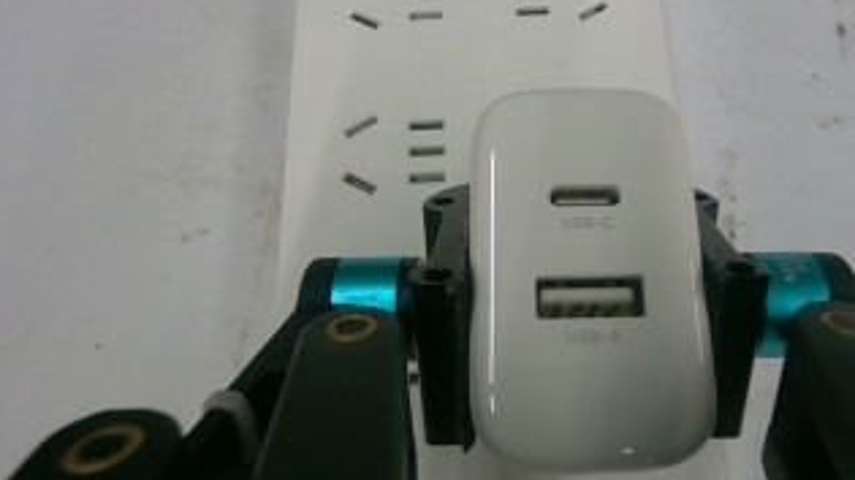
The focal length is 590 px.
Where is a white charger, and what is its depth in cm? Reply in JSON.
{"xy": [587, 280], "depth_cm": 8.4}
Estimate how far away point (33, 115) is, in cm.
16.3
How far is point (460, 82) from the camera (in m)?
0.13
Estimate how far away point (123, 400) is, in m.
0.14
